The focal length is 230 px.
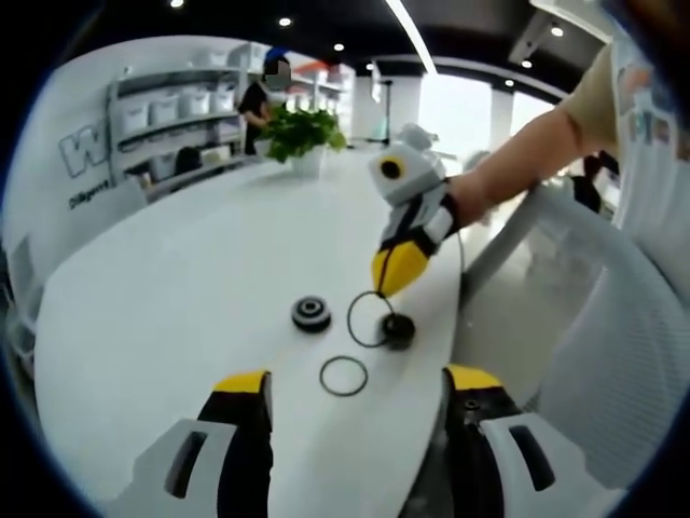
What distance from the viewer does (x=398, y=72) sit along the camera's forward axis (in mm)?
3655

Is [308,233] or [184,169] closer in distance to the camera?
[308,233]

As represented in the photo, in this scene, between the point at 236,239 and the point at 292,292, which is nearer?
the point at 292,292

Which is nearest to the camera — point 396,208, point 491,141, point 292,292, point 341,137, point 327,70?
point 396,208

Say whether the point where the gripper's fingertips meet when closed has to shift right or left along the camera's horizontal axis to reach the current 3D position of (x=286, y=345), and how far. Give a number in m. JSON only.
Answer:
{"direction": "left", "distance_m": 0.072}

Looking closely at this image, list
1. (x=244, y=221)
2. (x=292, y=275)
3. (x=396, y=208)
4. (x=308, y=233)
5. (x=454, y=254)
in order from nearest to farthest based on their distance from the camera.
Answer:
(x=396, y=208) → (x=292, y=275) → (x=454, y=254) → (x=308, y=233) → (x=244, y=221)

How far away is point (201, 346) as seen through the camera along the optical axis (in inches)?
8.09

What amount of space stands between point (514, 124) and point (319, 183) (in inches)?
201.45

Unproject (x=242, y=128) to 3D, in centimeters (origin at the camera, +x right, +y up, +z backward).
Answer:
(-118.0, 145.9, -192.6)

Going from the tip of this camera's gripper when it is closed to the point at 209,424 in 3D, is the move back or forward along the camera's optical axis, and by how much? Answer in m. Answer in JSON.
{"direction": "back", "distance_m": 0.062}

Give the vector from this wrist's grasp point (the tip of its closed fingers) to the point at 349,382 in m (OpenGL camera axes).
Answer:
(-0.006, -0.048, -0.075)

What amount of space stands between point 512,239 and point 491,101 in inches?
207.96

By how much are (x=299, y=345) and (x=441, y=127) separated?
204.77 inches

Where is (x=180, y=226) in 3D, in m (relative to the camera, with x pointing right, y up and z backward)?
(-0.463, 0.107, -0.485)

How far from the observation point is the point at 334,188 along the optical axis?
27.97 inches

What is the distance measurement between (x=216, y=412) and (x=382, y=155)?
0.249 m

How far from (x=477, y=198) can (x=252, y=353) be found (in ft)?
1.018

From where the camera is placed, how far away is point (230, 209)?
0.565m

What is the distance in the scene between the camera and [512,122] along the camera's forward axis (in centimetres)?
327.3

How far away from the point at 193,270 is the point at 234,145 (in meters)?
2.744

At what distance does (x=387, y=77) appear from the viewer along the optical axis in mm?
3788

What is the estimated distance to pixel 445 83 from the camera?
343.0 cm

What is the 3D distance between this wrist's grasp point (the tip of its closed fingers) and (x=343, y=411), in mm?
83

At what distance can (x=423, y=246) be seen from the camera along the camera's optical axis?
0.187 m

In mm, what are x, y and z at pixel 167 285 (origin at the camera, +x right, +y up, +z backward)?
(-305, -32, -287)

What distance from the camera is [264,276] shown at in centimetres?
31.8
